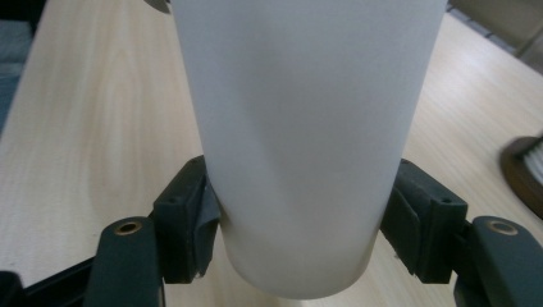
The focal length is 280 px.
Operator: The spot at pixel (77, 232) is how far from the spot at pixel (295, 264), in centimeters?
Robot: 12.5 centimeters.
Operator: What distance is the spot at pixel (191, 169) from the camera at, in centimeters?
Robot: 8.5 centimeters.
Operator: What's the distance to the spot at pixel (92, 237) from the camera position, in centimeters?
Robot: 14.1 centimeters.
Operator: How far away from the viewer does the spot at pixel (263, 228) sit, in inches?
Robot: 2.7 inches.
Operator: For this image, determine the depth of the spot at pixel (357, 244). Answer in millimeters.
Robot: 76 millimeters.
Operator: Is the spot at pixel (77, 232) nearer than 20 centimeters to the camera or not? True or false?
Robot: True.
